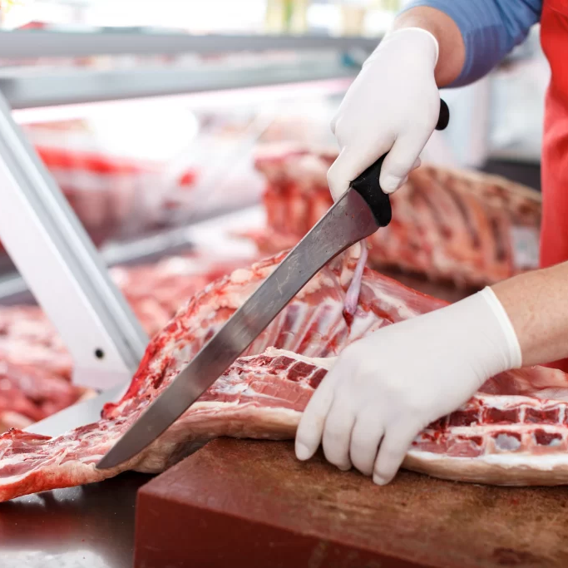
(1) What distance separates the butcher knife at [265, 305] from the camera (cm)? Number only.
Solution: 93.7
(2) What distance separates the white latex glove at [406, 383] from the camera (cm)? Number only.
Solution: 91.2
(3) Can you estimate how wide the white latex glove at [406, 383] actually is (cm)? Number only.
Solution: 8.5
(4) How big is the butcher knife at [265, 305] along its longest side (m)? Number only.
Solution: 0.406
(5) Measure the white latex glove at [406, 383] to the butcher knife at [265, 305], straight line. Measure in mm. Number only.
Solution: 132
